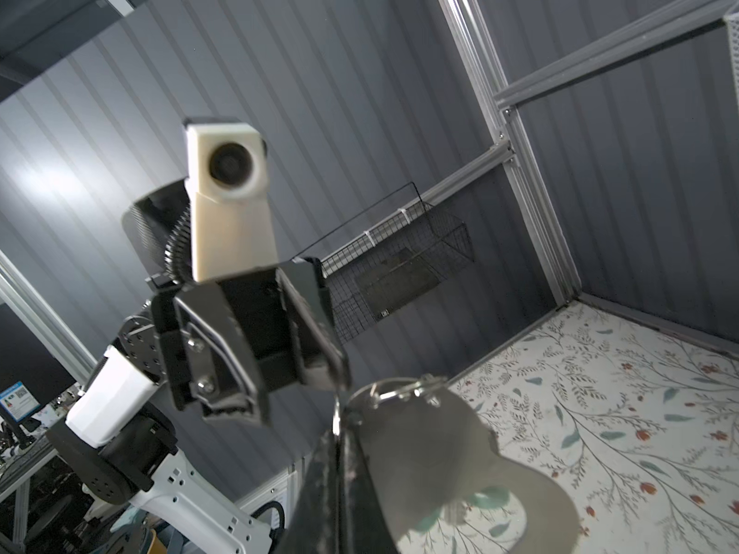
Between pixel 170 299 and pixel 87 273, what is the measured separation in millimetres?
627

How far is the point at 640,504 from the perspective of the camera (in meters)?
0.43

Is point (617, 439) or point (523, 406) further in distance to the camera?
point (523, 406)

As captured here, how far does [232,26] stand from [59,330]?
671 millimetres

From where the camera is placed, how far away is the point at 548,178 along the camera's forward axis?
70.6cm

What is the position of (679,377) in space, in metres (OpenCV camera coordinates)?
(0.474, 0.145, 0.534)

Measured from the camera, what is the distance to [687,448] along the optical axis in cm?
45.8

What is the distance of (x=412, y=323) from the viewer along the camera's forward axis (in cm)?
76.6

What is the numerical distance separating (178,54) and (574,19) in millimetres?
661

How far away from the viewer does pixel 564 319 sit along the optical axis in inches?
29.55

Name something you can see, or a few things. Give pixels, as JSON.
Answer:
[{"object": "keyring", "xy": [430, 445]}]

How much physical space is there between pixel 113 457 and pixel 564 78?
0.82 meters

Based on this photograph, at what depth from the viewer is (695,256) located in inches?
21.05

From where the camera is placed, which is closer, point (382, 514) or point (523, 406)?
point (382, 514)

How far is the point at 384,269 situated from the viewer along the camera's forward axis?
27.35 inches

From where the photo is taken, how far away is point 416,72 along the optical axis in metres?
0.64

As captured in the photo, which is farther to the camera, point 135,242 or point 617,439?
point 617,439

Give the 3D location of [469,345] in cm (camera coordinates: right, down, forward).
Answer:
(24.6, 16.0, 81.2)
